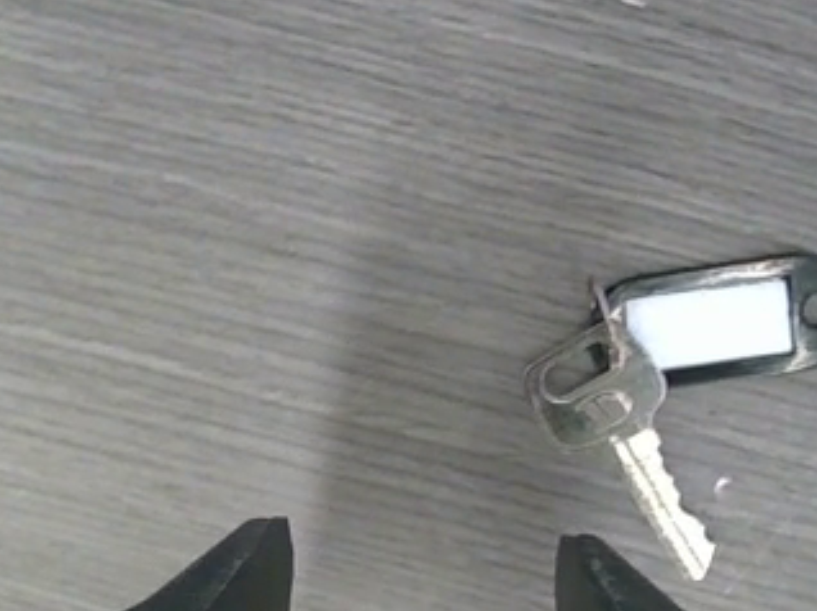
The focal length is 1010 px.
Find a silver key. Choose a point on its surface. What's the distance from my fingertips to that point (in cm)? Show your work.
Where the fingertips would meet: pixel (416, 556), depth ≈ 14.9 cm
Silver key: pixel (612, 409), depth ≈ 19.0 cm
Forward = object depth - fingertip depth = 19.0 - 14.9 = 4.1 cm
Right of the fingertips ≈ 3.6 cm
Down from the fingertips ≈ -2.3 cm
Distance = √(forward² + right² + down²) = √(4.1² + 3.6² + (-2.3)²) = 5.9 cm
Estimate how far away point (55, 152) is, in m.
0.20
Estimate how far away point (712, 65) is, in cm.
18.2
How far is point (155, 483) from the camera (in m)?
0.20
